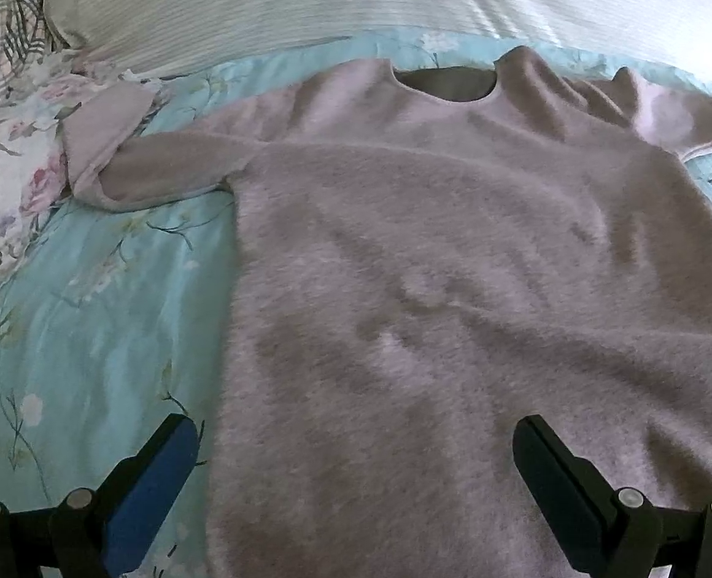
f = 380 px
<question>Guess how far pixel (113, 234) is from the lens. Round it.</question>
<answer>About 13 in</answer>
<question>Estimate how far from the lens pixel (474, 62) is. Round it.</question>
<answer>About 18 in</answer>
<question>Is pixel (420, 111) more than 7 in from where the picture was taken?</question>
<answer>Yes</answer>
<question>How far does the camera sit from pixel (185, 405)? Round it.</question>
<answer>About 8 in</answer>
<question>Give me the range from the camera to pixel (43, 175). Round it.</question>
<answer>About 14 in</answer>
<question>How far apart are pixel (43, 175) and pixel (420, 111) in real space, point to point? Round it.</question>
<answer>About 19 in</answer>
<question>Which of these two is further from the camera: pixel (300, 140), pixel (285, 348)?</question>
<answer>Pixel (300, 140)</answer>
